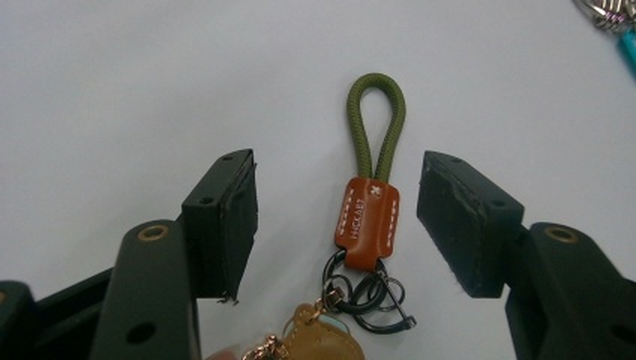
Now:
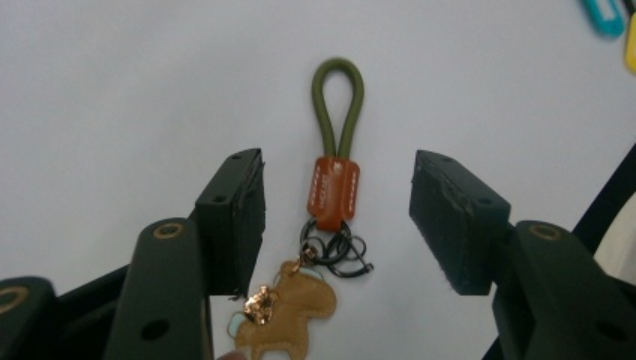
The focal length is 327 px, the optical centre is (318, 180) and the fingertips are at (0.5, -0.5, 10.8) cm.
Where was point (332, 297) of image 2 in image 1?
[359, 358]
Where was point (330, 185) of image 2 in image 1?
[365, 212]
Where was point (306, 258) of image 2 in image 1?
[329, 302]
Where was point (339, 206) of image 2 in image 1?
[375, 239]
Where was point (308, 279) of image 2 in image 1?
[329, 331]
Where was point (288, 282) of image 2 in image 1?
[304, 333]
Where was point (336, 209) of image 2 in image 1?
[371, 242]
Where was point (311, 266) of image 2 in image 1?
[334, 313]
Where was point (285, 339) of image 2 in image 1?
out of view
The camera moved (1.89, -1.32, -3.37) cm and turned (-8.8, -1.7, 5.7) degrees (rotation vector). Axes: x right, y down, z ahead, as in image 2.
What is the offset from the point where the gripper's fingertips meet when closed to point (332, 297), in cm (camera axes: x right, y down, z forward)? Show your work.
Match in image 1: (359, 358)
Lens distortion: small
Corrected for the turn = (359, 358) rotated by (8.8, 1.7, -5.7) degrees = (380, 293)
Shift in x = 380 − 332 = 48 px
Pixels from centre = 380 − 318 = 62 px
Depth = (focal length × move right − pixels from centre × move ahead) / shift = (327 × 1.89 − 62 × (-3.37)) / 48 = (618.03 − (-208.94)) / 48 = 826.97 / 48 = 17.2 cm
Right of the camera = (x − centre x) × depth / focal length = (332 − 318) × 17.2 / 327 = 0.7 cm
Down from the camera = (y − centre y) × depth / focal length = (297 − 180) × 17.2 / 327 = 6.2 cm
Offset = (right, down, depth) − fingertips = (0.7, 6.2, 17.2) − (0.5, -0.5, 10.8) = (0.2, 6.7, 6.4) cm
Between the fingers? no
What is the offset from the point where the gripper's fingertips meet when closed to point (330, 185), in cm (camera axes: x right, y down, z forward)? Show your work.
Match in image 1: (365, 212)
Lens distortion: small
Corrected for the turn = (365, 212) rotated by (8.8, 1.7, -5.7) degrees = (375, 156)
Shift in x = 375 − 330 = 45 px
Pixels from centre = 375 − 318 = 57 px
Depth = (focal length × move right − pixels from centre × move ahead) / shift = (327 × 1.89 − 57 × (-3.37)) / 45 = (618.03 − (-192.09)) / 45 = 810.12 / 45 = 18.0 cm
Right of the camera = (x − centre x) × depth / focal length = (330 − 318) × 18.0 / 327 = 0.7 cm
Down from the camera = (y − centre y) × depth / focal length = (185 − 180) × 18.0 / 327 = 0.3 cm
Offset = (right, down, depth) − fingertips = (0.7, 0.3, 18.0) − (0.5, -0.5, 10.8) = (0.2, 0.8, 7.2) cm
Between the fingers? no
